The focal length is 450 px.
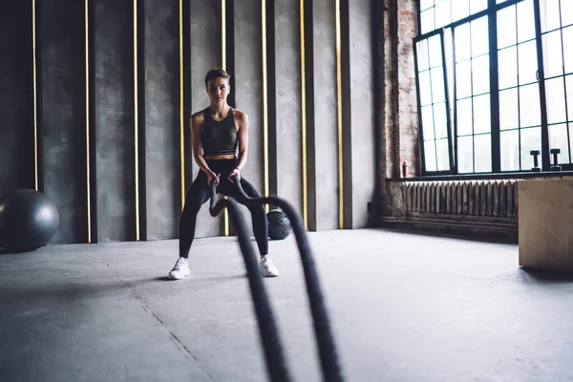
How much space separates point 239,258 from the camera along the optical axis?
410 centimetres

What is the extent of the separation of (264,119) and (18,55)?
3111 mm

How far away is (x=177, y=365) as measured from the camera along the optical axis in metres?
1.54

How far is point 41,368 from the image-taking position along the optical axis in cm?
153

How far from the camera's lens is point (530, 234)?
3365mm

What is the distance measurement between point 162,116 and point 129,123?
17.0 inches

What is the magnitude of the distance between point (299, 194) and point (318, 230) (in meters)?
0.62

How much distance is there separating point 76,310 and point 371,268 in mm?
2078

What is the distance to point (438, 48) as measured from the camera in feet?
21.8

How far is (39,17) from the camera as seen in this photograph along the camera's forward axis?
530 cm

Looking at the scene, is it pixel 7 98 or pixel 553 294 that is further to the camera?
pixel 7 98

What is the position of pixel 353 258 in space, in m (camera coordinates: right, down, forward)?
(0.60, 0.60, 4.01)

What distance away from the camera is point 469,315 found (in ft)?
6.95

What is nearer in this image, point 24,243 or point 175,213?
point 24,243

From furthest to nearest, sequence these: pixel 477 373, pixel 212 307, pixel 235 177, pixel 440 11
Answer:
pixel 440 11 > pixel 235 177 > pixel 212 307 > pixel 477 373

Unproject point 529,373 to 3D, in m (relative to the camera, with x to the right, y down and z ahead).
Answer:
(0.78, 0.59, 1.43)

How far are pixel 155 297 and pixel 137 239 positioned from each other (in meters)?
3.40

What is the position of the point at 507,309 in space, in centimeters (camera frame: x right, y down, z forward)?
(109, 59, 221)

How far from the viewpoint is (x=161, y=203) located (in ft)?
19.2

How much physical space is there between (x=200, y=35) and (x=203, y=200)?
358 centimetres

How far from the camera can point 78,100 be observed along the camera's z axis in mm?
5496

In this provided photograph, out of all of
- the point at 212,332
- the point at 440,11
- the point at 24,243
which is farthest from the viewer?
the point at 440,11

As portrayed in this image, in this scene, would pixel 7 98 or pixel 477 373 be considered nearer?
pixel 477 373
